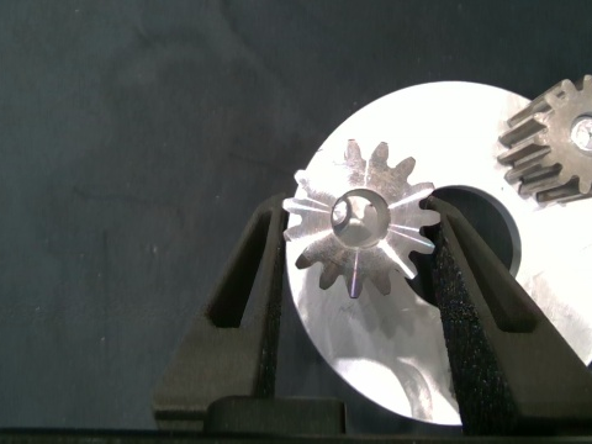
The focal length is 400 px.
[INFO] camera range to the spot at pixel (292,375) (millimeters): 162
[INFO] the spot at pixel (244,401) depth from viewpoint (millimeters): 63
[INFO] the spot at pixel (379,241) camera depth (millimeters): 105
